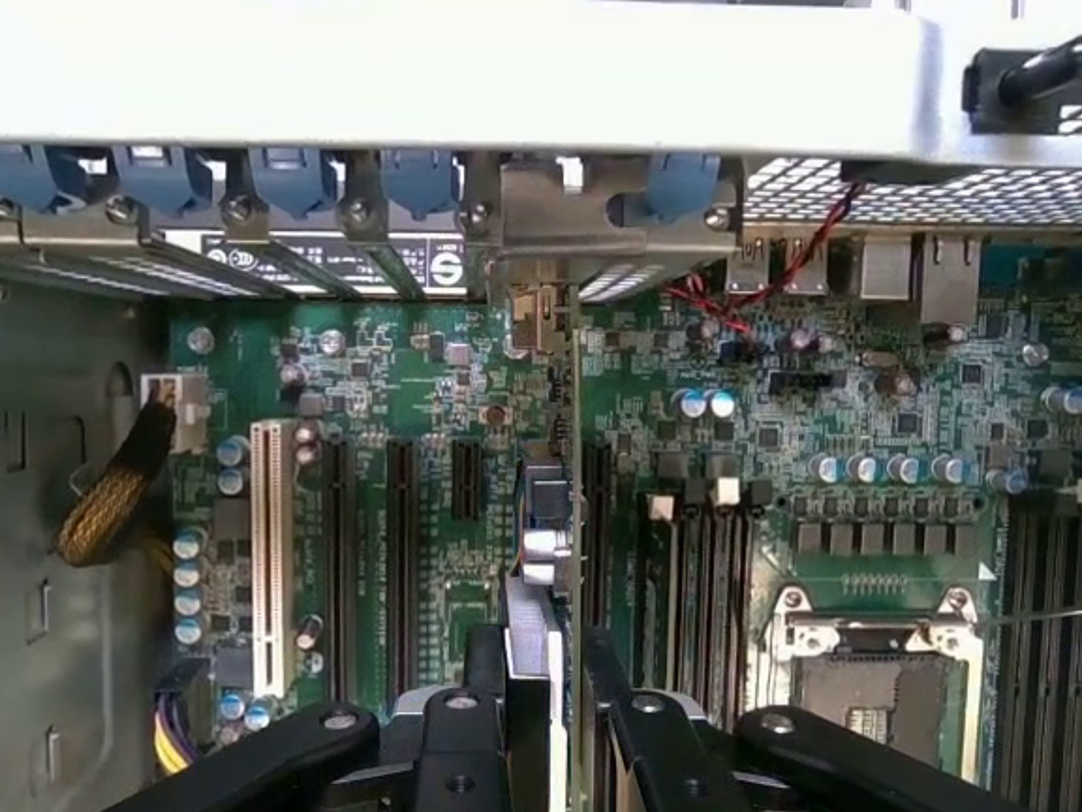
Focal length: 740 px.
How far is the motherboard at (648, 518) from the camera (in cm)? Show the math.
Real size ~ 27.4 cm
Opposite edges: (177, 525), (1009, 514)
Size in pixels = sqrt((1009 - 177)**2 + (525 - 514)**2) = 832 px
Distance from the camera = focal length * real size / size in pixels = 740 * 27.4 / 832 = 24.4 cm
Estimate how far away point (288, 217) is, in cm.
12.5
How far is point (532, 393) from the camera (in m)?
0.238
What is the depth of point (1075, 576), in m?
0.240
